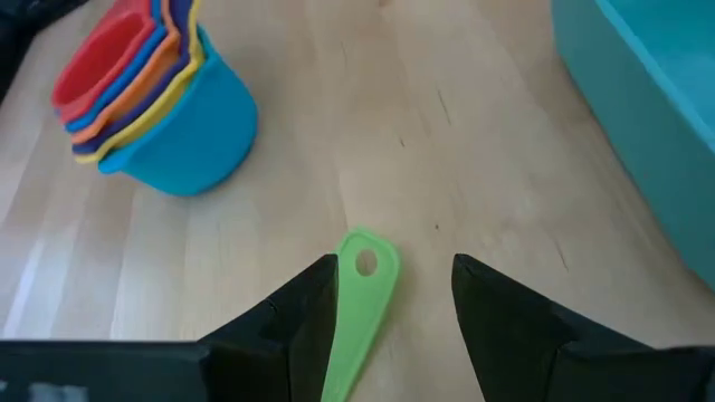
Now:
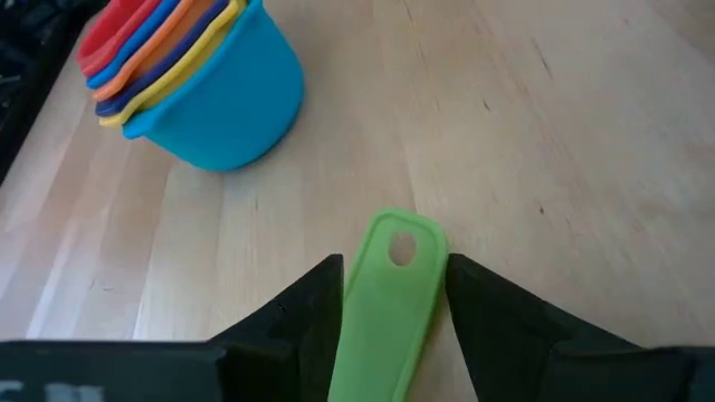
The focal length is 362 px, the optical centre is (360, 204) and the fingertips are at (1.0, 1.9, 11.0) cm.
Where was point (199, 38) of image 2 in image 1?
[165, 90]
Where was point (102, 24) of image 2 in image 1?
[75, 70]
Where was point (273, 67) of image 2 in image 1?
[228, 107]
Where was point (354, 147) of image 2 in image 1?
[299, 175]
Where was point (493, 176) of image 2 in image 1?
[405, 200]
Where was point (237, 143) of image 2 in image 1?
[199, 170]
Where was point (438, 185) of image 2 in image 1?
[364, 208]
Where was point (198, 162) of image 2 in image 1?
[166, 188]
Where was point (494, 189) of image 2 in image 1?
[405, 210]
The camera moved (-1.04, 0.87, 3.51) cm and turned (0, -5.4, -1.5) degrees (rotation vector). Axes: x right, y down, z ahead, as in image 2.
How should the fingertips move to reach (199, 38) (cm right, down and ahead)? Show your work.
Match in image 1: (165, 90)
Lens distortion: small
Without the rotation = (165, 90) rotated by (0, 5.4, 1.5) degrees = (210, 91)
Shift in y = 91 − 38 = 53 px
Pixels from centre = 91 − 204 = -113 px
Depth = (focal length × move down − pixels from centre × move ahead) ÷ shift = (362 × 0.87 − (-113) × 3.51) ÷ 53 = (314.94 − (-396.63)) ÷ 53 = 711.57 ÷ 53 = 13.4 cm
Right of the camera = (x − centre x) × depth ÷ focal length = (199 − 360) × 13.4 ÷ 362 = -6.0 cm
Down from the camera = (y − centre y) × depth ÷ focal length = (38 − 204) × 13.4 ÷ 362 = -6.1 cm
Offset = (right, down, depth) − fingertips = (-6.0, -6.1, 13.4) − (1.0, 1.9, 11.0) = (-7.0, -8.0, 2.4) cm
Between the fingers? no
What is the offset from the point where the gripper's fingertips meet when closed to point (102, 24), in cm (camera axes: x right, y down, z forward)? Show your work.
Match in image 1: (75, 70)
Lens distortion: small
Without the rotation = (75, 70) rotated by (0, 5.4, 1.5) degrees = (130, 72)
Shift in y = 72 − 24 = 48 px
Pixels from centre = 72 − 204 = -132 px
Depth = (focal length × move down − pixels from centre × move ahead) ÷ shift = (362 × 0.87 − (-132) × 3.51) ÷ 48 = (314.94 − (-463.32)) ÷ 48 = 778.26 ÷ 48 = 16.2 cm
Right of the camera ≈ -11.7 cm
Down from the camera ≈ -8.2 cm
Offset = (right, down, depth) − fingertips = (-11.7, -8.2, 16.2) − (1.0, 1.9, 11.0) = (-12.7, -10.1, 5.2) cm
Between the fingers? no
